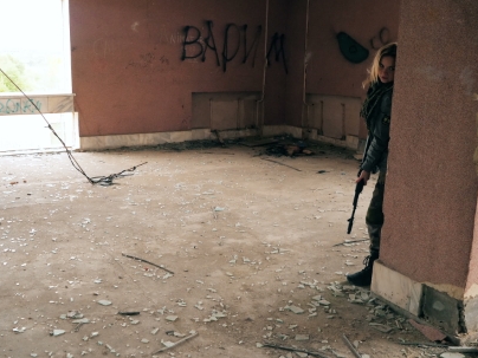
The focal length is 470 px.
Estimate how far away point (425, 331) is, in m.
2.803
